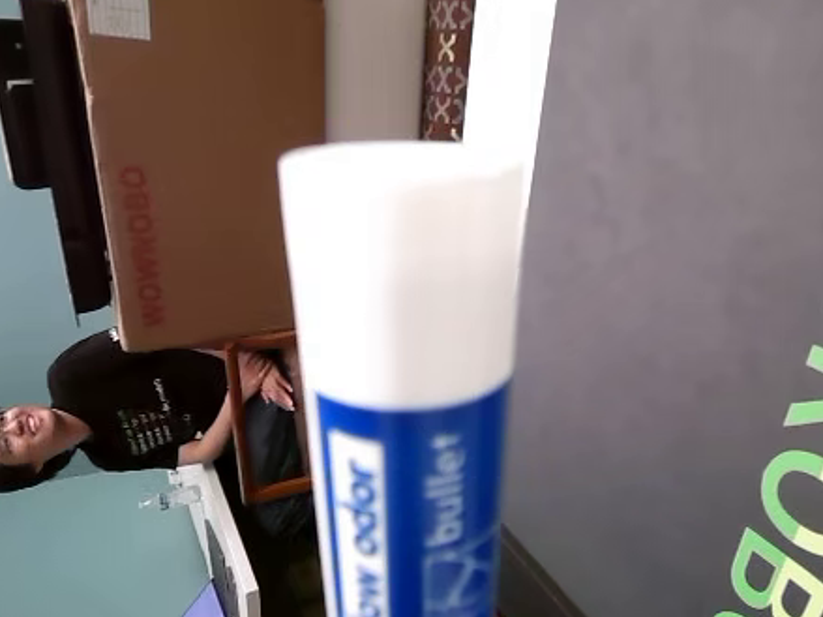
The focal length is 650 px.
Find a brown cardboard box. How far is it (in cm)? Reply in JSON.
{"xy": [197, 15], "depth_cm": 57.9}
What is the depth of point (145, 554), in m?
2.34
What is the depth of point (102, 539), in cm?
240.7
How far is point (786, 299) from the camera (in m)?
0.24
